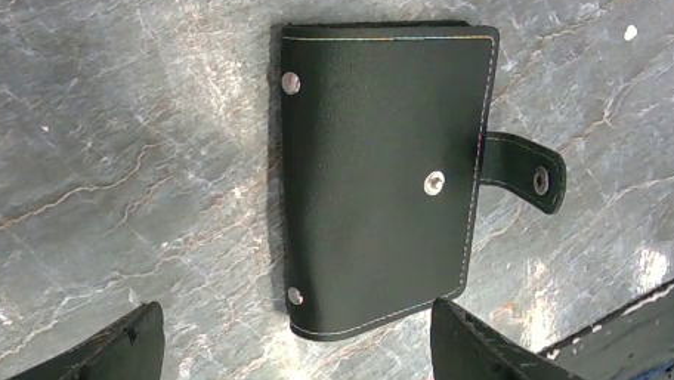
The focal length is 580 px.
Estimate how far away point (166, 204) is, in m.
0.182
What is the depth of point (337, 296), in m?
0.204
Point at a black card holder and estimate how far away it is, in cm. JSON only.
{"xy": [387, 147], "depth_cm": 19.2}
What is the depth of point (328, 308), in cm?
20.4
